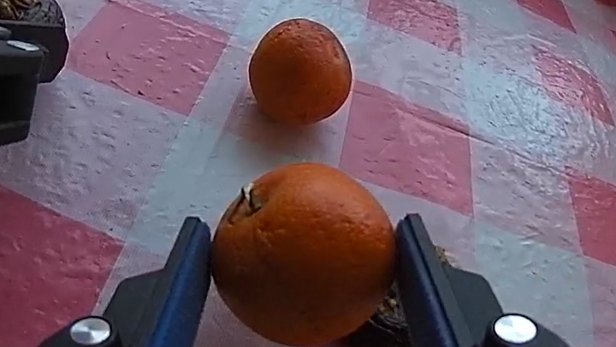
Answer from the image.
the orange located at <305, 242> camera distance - 106 mm
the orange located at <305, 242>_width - 40 mm
